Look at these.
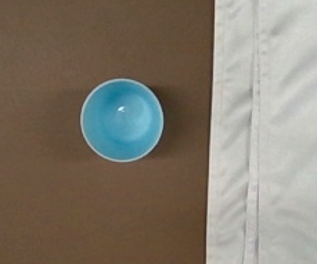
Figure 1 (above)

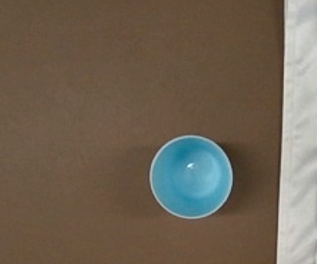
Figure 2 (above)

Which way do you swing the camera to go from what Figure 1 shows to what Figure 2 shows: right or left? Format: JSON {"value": "left"}
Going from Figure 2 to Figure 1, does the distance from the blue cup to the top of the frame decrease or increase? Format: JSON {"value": "decrease"}
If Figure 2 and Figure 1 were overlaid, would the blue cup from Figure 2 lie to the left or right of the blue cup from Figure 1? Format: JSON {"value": "right"}
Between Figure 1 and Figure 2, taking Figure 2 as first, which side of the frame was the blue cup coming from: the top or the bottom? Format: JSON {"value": "the bottom"}
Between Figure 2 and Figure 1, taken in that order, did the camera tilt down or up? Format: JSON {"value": "down"}
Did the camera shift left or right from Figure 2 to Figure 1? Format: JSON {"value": "right"}
